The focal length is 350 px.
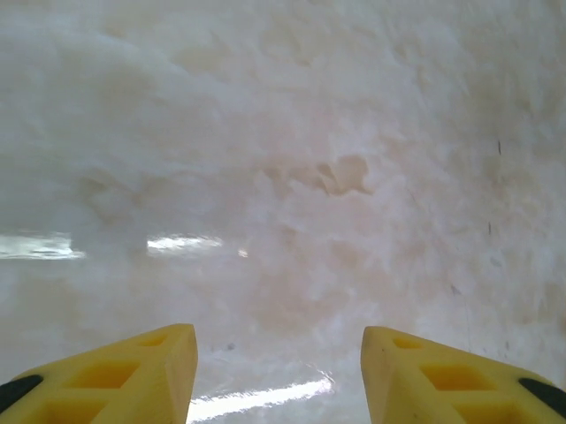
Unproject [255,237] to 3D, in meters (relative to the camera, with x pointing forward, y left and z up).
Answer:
(0.201, 0.013, -0.013)

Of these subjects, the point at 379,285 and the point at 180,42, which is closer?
the point at 180,42

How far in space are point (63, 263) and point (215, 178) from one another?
85 millimetres

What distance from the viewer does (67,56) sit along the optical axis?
16.7cm

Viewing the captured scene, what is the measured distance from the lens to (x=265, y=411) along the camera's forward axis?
0.198 metres

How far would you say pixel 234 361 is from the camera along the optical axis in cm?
19.3

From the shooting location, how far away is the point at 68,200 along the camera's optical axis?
164 millimetres

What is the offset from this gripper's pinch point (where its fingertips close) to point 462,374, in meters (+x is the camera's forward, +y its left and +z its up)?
(-0.024, -0.037, 0.002)

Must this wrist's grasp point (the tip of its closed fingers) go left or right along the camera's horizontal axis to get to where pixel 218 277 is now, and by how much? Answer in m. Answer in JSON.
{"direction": "left", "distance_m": 0.033}

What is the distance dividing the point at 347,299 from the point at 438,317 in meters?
0.084

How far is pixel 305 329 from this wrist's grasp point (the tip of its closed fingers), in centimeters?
12.4

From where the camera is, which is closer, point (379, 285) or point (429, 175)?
point (379, 285)

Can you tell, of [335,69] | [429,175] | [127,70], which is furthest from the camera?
[429,175]

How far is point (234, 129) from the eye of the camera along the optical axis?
0.200 m

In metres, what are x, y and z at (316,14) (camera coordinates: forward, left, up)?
(0.227, -0.026, 0.132)

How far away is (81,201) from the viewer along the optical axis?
0.545ft

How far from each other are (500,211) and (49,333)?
33.0 cm

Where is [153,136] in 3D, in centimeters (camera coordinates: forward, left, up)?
(18.1, 6.5, 4.1)

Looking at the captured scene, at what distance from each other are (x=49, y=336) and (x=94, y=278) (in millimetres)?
31

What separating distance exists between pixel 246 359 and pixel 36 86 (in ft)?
0.572

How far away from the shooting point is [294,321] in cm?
20.9

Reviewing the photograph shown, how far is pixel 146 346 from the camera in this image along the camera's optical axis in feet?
0.250

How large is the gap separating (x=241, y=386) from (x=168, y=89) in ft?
0.550

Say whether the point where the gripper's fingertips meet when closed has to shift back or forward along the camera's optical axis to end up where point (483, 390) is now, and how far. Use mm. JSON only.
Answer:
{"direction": "back", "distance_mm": 33}

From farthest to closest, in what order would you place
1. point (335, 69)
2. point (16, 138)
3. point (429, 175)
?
1. point (429, 175)
2. point (335, 69)
3. point (16, 138)

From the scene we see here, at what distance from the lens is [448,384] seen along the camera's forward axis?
0.236 feet
